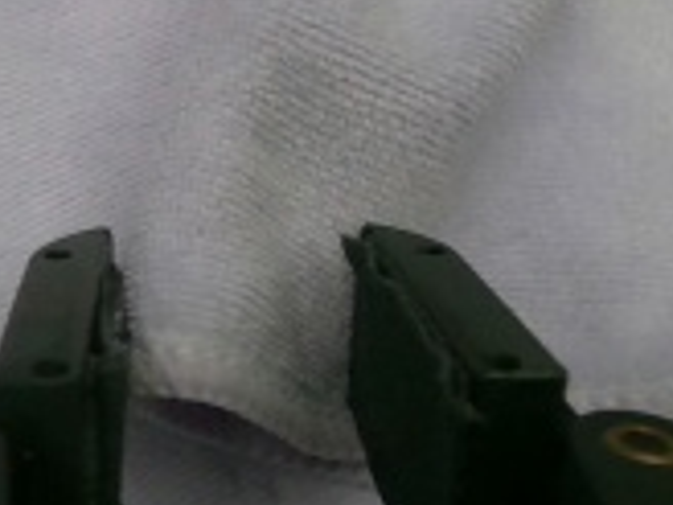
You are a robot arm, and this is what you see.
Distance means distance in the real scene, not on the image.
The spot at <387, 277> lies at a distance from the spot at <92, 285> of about 3.1cm.
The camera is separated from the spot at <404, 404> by 8.8cm.
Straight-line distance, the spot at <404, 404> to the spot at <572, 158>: 8.0cm.
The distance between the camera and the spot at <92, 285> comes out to 8.9cm.
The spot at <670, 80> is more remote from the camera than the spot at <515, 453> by 8.9cm.
